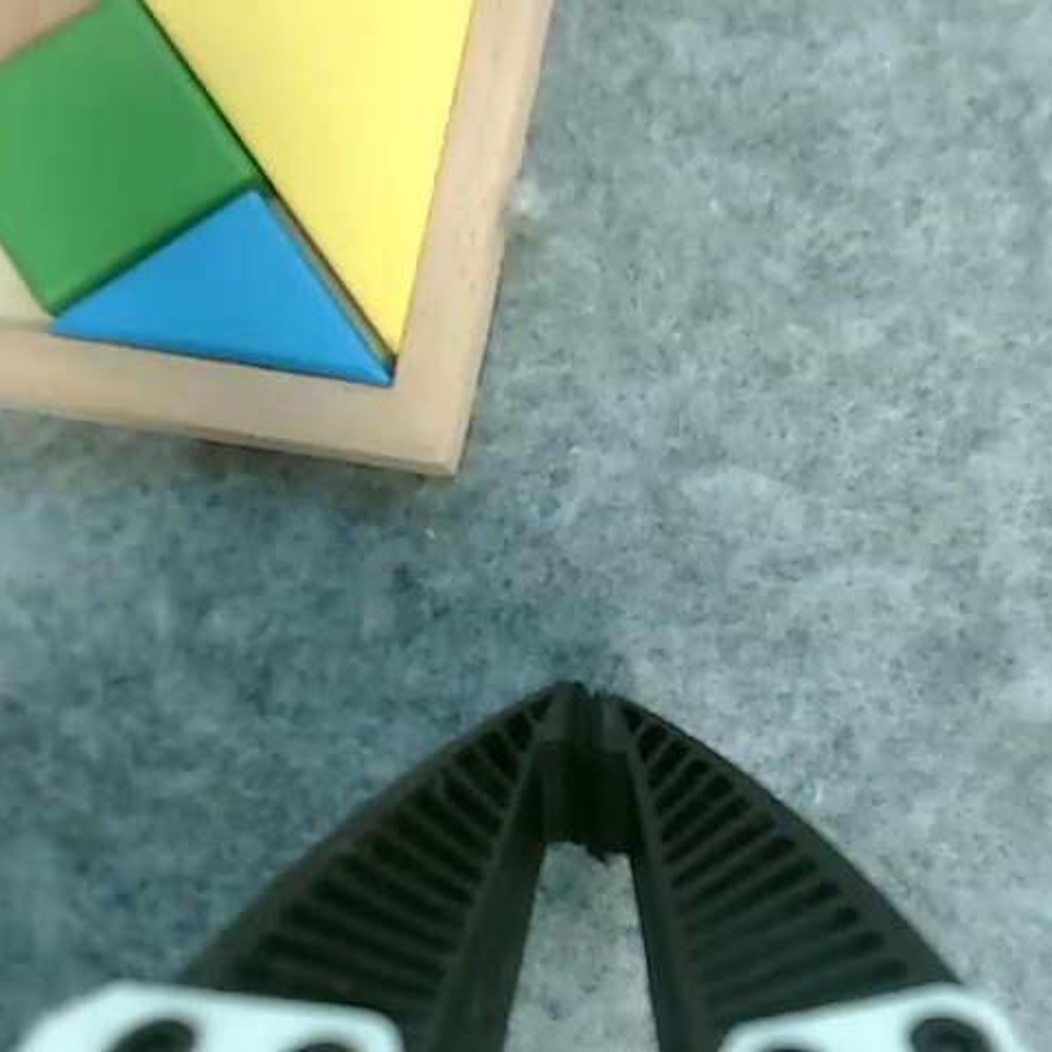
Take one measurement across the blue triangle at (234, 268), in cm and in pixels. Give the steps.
Real size ≈ 2.3 cm
Edge pixels: (220, 358), (246, 193)
Size in pixels = √((246 − 220)² + (358 − 193)²) = 167 px
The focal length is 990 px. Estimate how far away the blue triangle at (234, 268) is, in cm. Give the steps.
Depth = focal length × real size ÷ size in pixels = 990 × 2.3 ÷ 167 = 13.6 cm
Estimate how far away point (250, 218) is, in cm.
13.2
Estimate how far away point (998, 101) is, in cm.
14.8
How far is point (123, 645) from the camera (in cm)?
13.1
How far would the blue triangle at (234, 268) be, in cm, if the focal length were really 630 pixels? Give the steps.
Depth = focal length × real size ÷ size in pixels = 630 × 2.3 ÷ 167 = 8.7 cm
